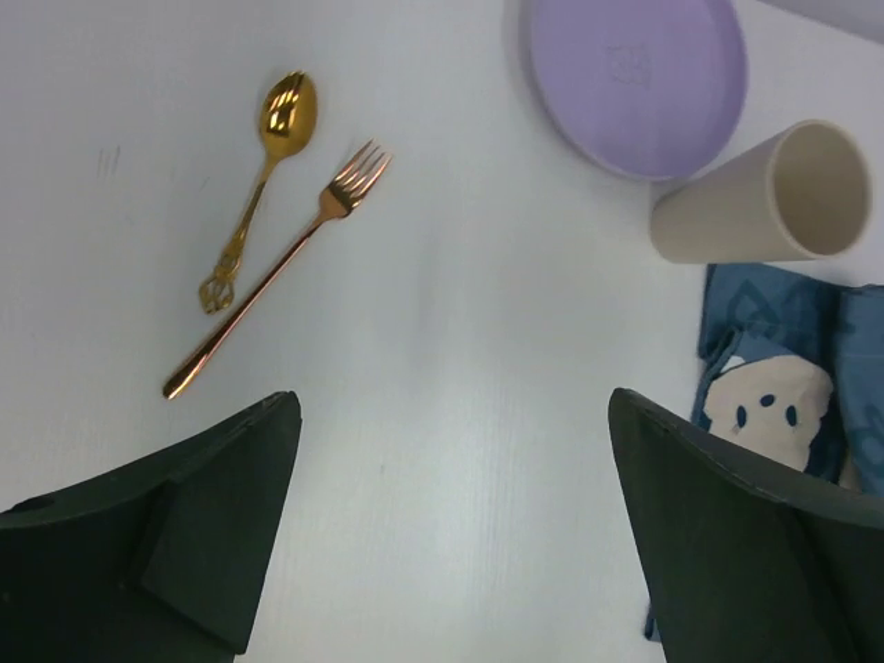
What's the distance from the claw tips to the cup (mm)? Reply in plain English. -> About 339 mm from the cup.
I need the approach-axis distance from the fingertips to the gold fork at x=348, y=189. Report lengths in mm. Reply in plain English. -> 230 mm ahead.
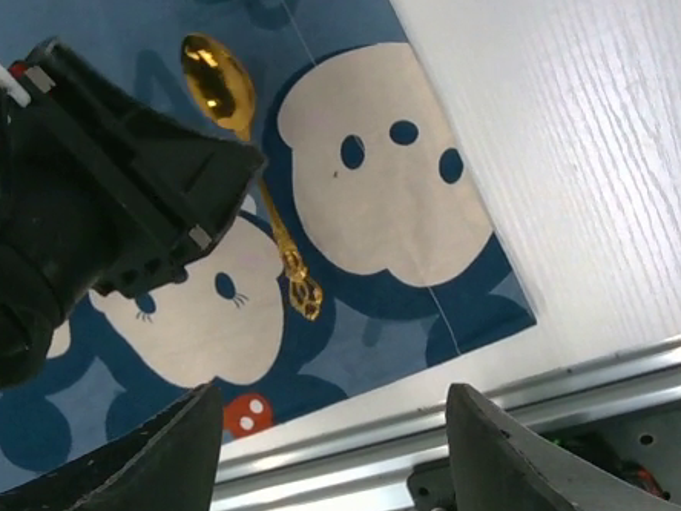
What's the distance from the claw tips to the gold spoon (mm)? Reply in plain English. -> About 233 mm from the gold spoon.
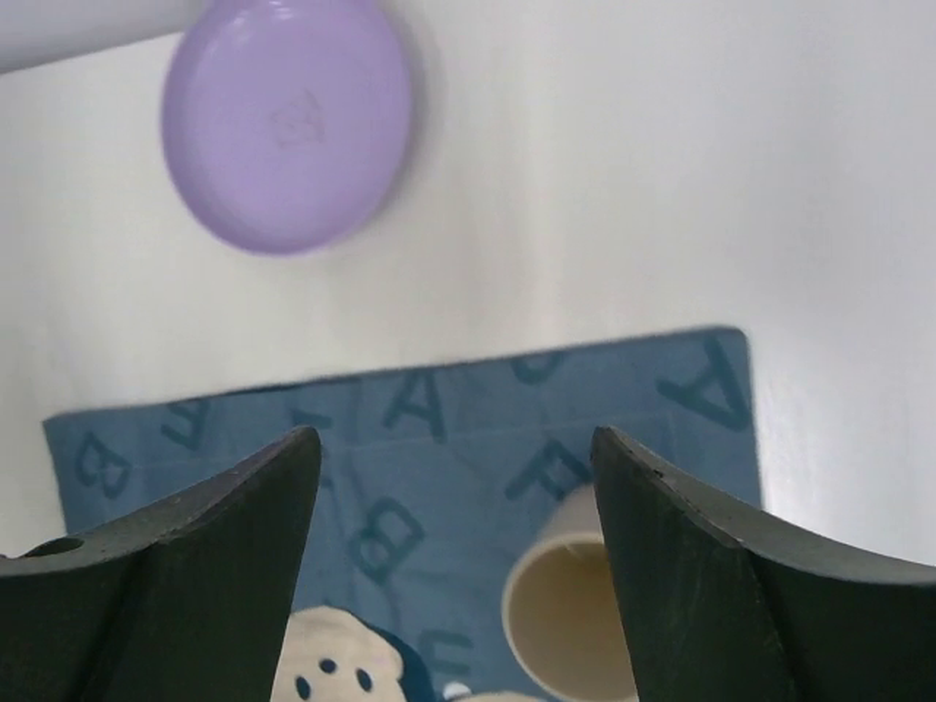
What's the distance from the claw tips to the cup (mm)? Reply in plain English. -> About 229 mm from the cup.
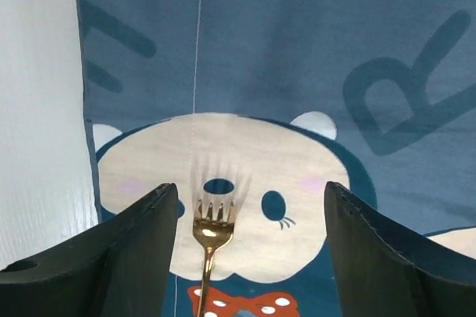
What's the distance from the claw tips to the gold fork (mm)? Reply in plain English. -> About 86 mm from the gold fork.
